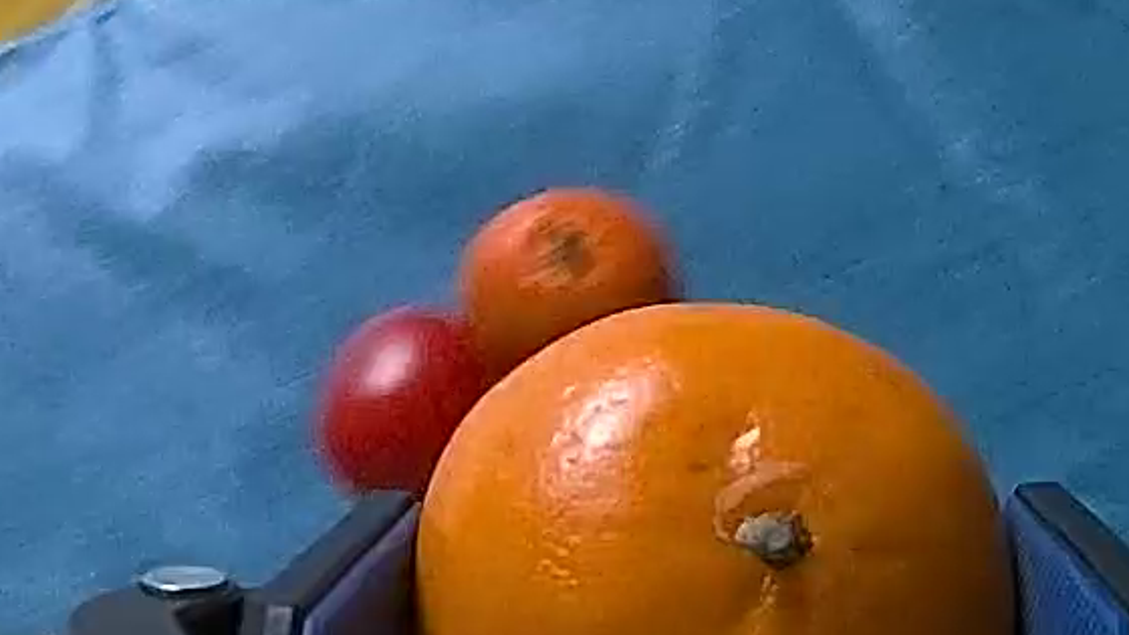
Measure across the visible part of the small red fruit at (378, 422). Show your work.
Real size ≈ 3.4 cm
Edge pixels: (341, 483), (445, 314)
Size in pixels = √((445 − 341)² + (483 − 314)²) = 198 px
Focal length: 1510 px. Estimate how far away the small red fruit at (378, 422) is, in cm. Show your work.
Distance from the camera = focal length × real size ÷ size in pixels = 1510 × 3.4 ÷ 198 = 25.9 cm
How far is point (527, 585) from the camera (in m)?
0.125
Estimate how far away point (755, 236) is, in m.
0.296
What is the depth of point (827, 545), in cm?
12.5
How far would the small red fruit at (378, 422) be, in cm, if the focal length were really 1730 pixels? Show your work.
Distance from the camera = focal length × real size ÷ size in pixels = 1730 × 3.4 ÷ 198 = 29.7 cm
